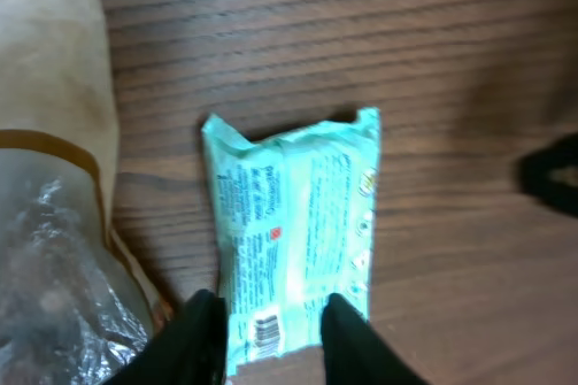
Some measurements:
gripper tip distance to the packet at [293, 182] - 64 mm
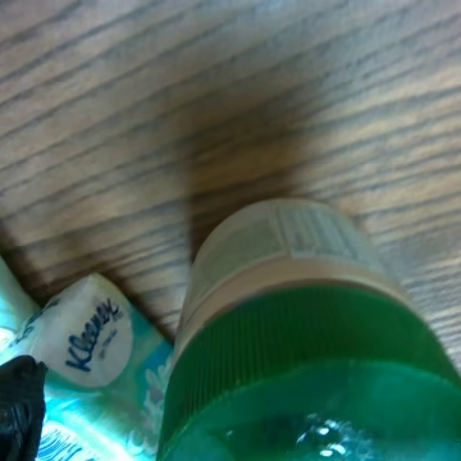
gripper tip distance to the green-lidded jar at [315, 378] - 33 mm
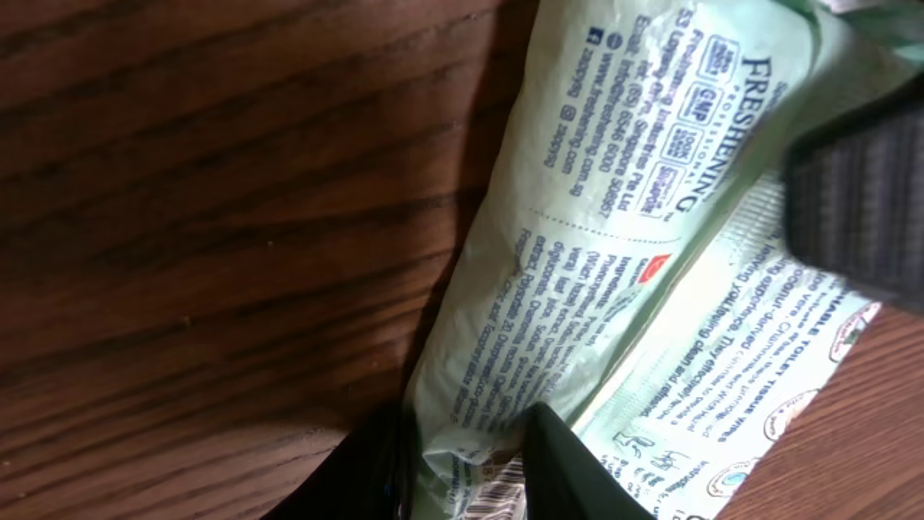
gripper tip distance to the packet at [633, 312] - 42 mm
